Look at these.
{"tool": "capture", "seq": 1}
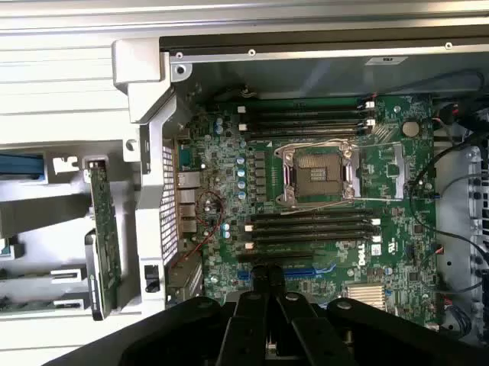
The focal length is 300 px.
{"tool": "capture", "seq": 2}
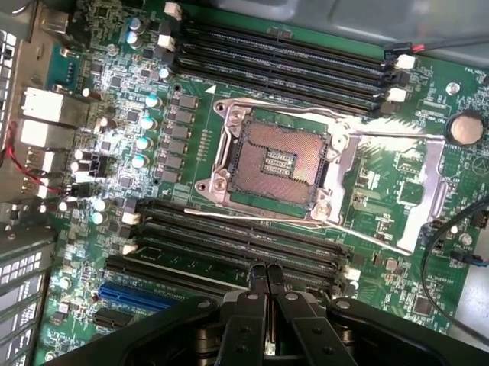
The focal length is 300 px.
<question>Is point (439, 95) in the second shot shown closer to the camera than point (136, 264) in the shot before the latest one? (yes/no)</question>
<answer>Yes</answer>
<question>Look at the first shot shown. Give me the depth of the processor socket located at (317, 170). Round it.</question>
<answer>~36 centimetres</answer>
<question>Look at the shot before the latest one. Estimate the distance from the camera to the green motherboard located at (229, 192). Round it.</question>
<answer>~36 centimetres</answer>
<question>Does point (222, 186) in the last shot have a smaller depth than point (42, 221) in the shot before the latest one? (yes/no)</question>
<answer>Yes</answer>
